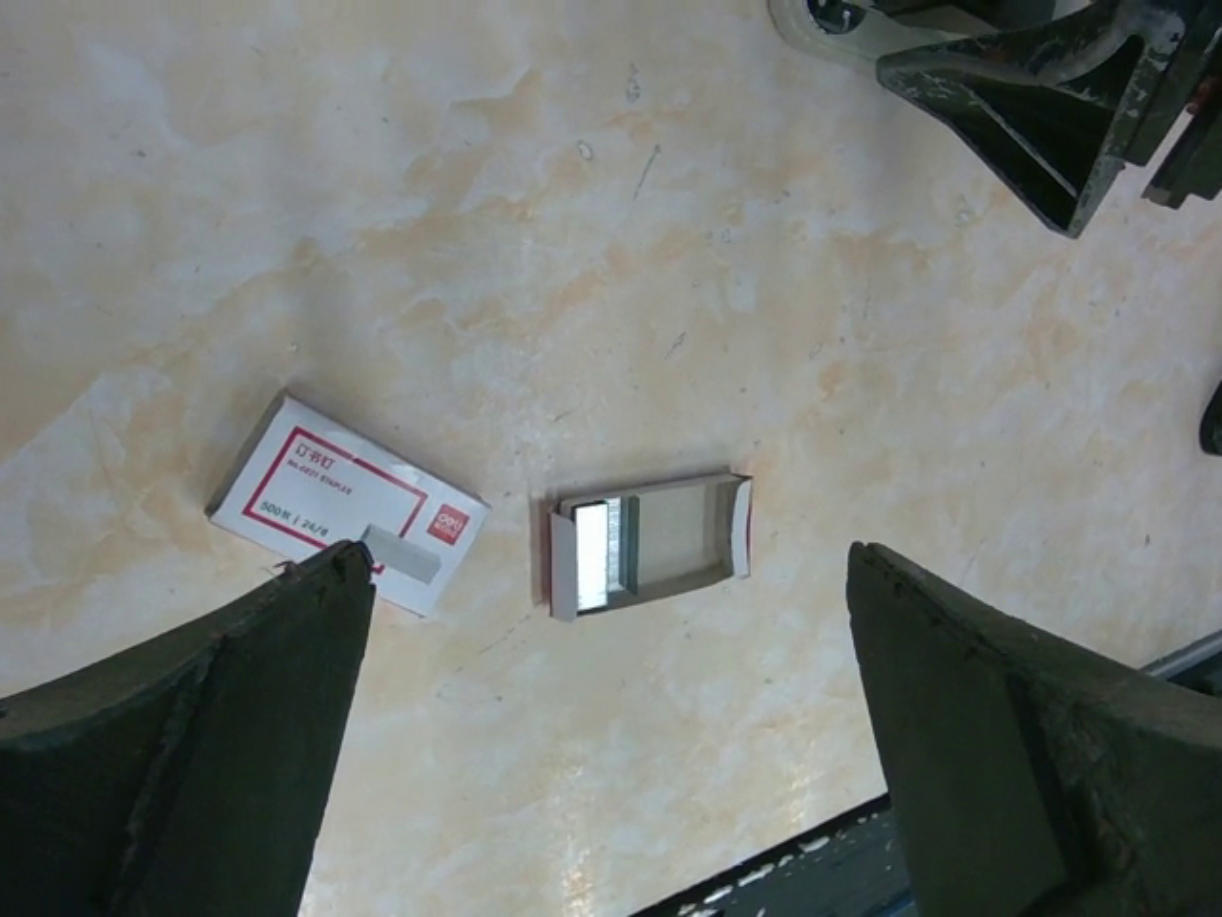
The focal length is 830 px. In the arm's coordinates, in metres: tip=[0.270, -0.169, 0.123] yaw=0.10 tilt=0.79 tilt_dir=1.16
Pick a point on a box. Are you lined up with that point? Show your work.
Box: at (321, 488)
Where the gripper would land if lowered vertically: (439, 456)
Gap right in the picture ≈ -0.037 m
Gap up in the picture ≈ -0.003 m
Picture right, in the arm's axes = (cos(yaw), sin(yaw)) = (cos(0.10), sin(0.10)) = (0.995, 0.100)
Picture up, in the arm's axes = (-sin(yaw), cos(yaw)) = (-0.100, 0.995)
Move = gap right × picture right + gap up × picture up = -0.037 × (0.995, 0.100) + (-0.003) × (-0.100, 0.995) = (-0.037, -0.007) m
Goal = tip + move = (0.270, -0.169) + (-0.037, -0.007) = (0.233, -0.176) m
Distance to move = √((-0.037)² + (-0.007)²) = 0.038 m
Lined up (within 0.02 m)? 0.038 ≥ 0.02, so no
